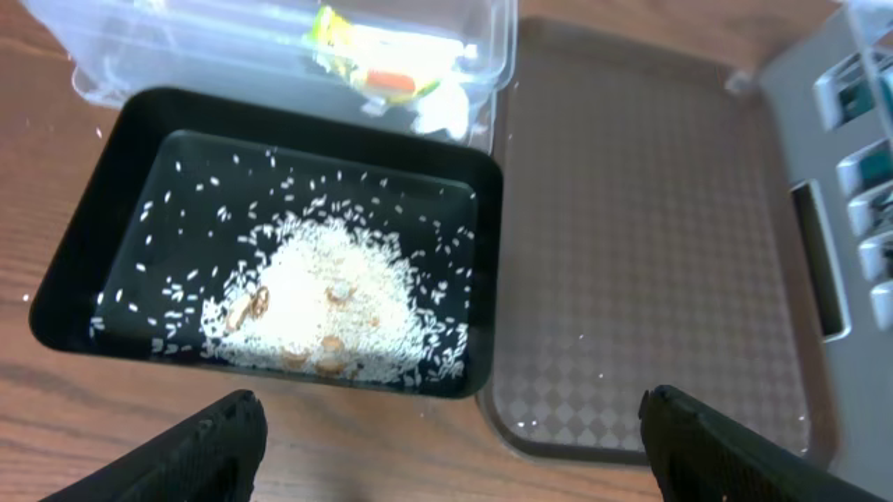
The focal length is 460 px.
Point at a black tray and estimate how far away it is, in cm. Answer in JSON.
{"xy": [209, 133], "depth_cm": 34.8}
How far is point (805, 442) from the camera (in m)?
0.36
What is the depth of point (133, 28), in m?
0.28
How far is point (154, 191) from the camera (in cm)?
32.6
